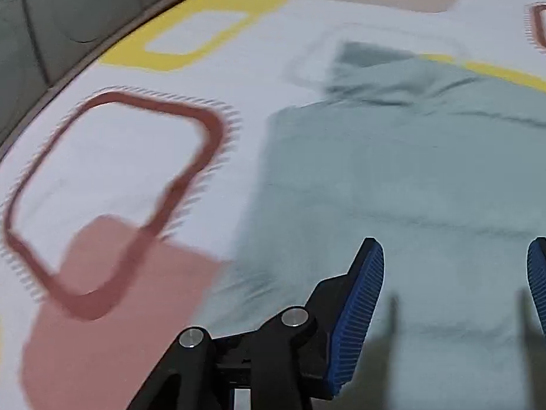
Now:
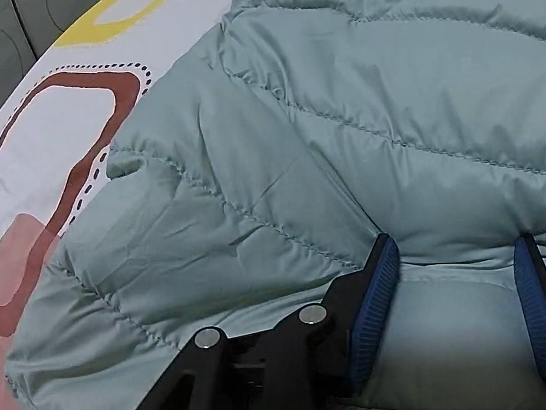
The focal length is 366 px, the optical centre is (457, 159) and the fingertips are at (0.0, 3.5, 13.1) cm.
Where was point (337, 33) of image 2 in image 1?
[401, 123]
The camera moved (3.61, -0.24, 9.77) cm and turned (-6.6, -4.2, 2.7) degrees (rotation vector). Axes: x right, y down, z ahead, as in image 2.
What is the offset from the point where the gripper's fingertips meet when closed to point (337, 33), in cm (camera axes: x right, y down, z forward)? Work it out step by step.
In image 1: (401, 123)
Lens distortion: too large to triangulate
Depth ≈ 12.9 cm
Right of the camera ≈ -4.6 cm
Down from the camera ≈ -4.8 cm
Offset = (right, down, depth) - fingertips = (-4.6, -4.8, 12.9) - (0.0, 3.5, 13.1) = (-4.6, -8.3, -0.2) cm
Would the fingertips close on that exact spot? no
